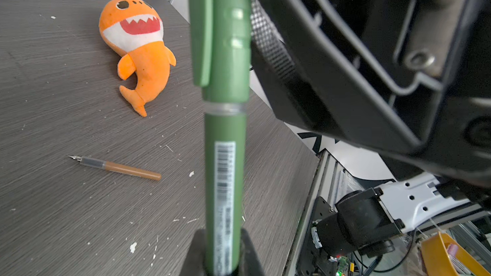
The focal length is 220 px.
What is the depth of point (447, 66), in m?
0.061
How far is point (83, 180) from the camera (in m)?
0.290
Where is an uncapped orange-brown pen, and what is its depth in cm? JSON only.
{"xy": [119, 168], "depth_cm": 31.5}
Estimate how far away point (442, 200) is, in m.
0.312
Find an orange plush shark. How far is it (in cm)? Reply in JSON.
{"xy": [136, 41], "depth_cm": 41.7}
